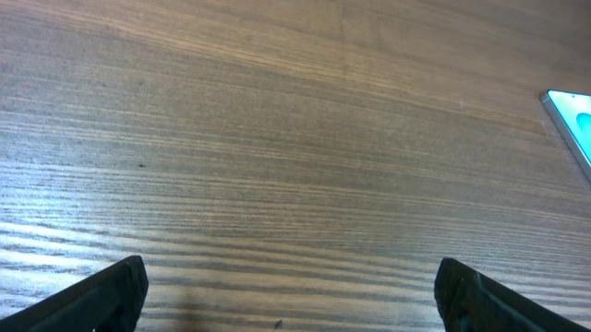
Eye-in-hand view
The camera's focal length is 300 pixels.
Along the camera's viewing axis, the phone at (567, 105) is 27.8 cm out.
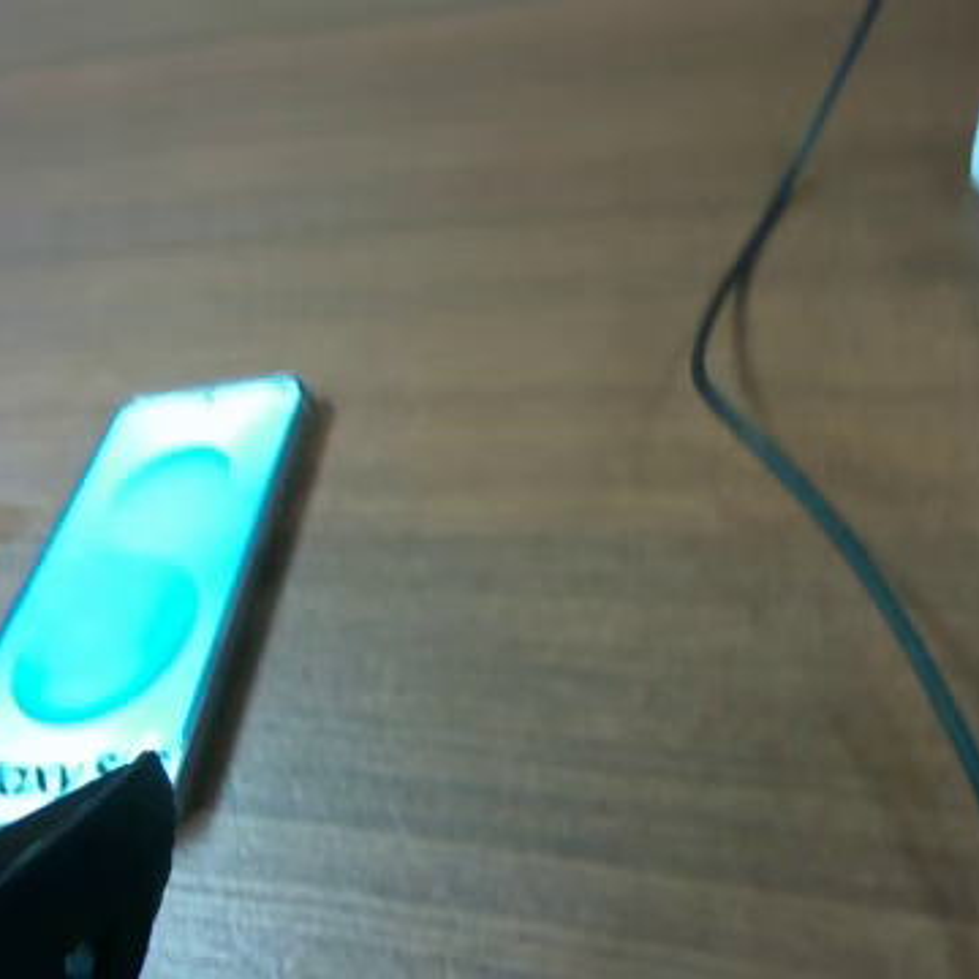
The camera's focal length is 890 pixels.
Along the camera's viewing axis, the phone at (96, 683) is 21.8 cm out.
